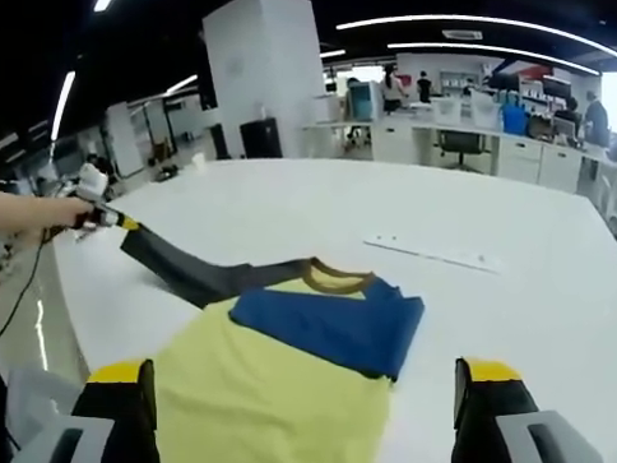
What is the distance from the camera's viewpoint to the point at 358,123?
235.9cm

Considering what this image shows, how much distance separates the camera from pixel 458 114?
6.176 feet

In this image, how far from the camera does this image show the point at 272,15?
2.300 metres

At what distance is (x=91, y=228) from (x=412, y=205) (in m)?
1.382

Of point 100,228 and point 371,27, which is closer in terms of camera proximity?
point 100,228

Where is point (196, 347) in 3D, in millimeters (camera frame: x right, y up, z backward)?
(-176, -181, -372)

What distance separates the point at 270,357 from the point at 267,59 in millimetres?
2998

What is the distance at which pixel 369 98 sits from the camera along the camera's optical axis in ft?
7.161

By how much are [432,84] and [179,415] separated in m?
7.565

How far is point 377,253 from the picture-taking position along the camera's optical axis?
0.538 m

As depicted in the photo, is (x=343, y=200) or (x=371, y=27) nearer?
(x=343, y=200)

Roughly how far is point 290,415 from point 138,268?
578mm

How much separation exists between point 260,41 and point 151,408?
320.8 centimetres

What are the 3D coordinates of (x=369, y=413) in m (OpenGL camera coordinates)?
(0.070, -0.205, -0.249)

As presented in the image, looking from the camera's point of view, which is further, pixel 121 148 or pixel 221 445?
pixel 121 148

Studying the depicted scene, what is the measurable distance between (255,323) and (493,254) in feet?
1.586

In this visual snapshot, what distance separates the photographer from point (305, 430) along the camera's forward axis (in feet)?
0.800

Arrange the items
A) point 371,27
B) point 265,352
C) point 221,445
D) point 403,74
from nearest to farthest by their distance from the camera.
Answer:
point 221,445
point 265,352
point 371,27
point 403,74

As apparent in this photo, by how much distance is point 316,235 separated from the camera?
63.9 cm

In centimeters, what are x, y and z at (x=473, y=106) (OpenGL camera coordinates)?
(140.3, 108.3, -181.2)

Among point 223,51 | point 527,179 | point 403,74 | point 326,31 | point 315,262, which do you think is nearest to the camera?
point 315,262

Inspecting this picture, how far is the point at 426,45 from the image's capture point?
5.013m

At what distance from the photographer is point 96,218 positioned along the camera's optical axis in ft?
1.557
